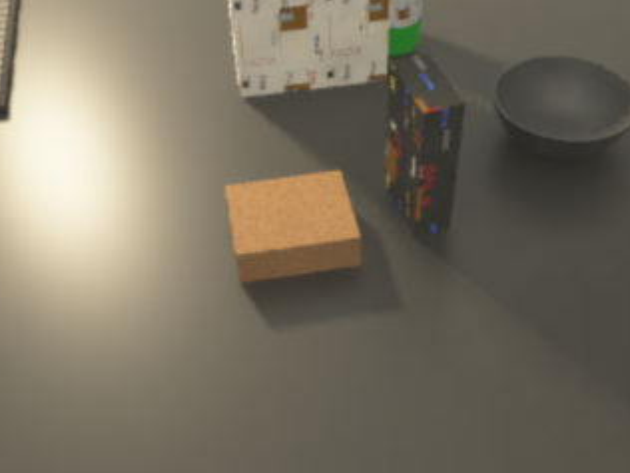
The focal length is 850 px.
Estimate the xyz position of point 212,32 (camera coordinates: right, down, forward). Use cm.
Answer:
(-14.2, -28.1, 118.5)

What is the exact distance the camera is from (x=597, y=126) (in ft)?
3.277

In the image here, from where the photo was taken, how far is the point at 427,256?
87.0 cm

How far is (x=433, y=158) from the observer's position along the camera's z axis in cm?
82.0

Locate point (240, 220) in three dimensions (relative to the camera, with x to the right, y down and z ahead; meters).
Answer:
(-0.075, -0.016, 0.856)

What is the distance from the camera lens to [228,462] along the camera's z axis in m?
0.707

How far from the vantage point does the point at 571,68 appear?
3.347ft

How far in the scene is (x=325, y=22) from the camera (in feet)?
3.348

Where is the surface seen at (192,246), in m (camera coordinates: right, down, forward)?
(-0.129, 0.011, 0.890)

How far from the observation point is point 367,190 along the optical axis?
944mm

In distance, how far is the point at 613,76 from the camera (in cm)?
99.3

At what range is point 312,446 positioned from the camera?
716 mm
